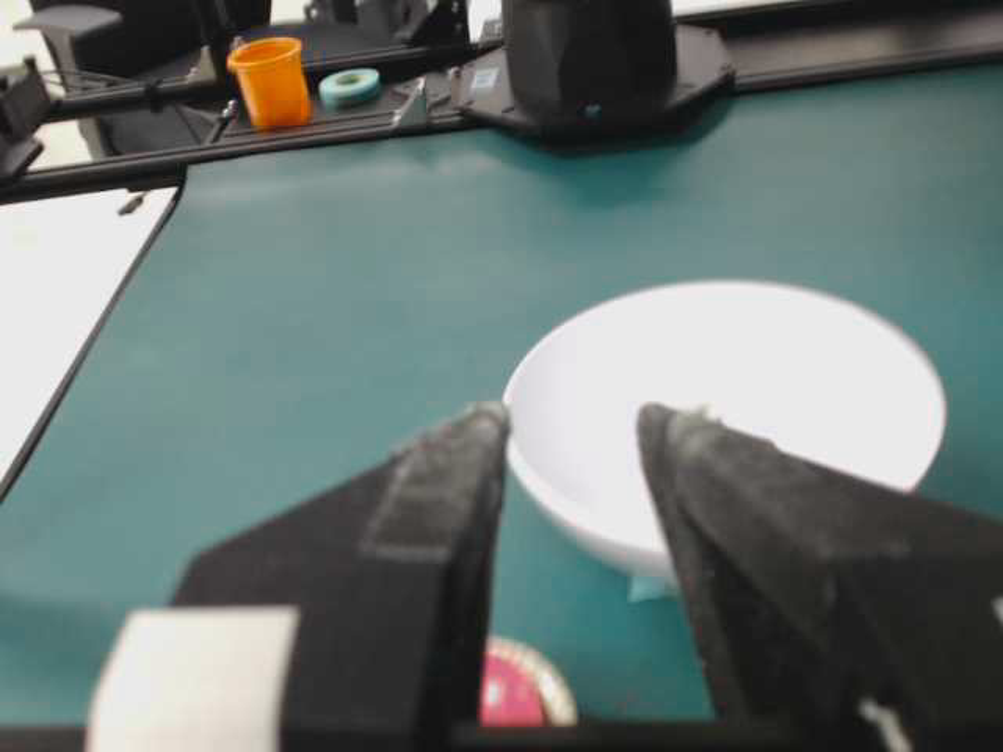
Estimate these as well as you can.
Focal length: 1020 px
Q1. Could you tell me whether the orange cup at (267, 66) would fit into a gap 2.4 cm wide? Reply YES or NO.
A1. NO

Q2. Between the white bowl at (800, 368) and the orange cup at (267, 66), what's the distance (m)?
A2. Looks like 0.517 m.

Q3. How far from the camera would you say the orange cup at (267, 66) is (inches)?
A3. 29.9 in, roughly.

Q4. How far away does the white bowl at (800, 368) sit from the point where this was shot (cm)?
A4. It's about 40.1 cm away.

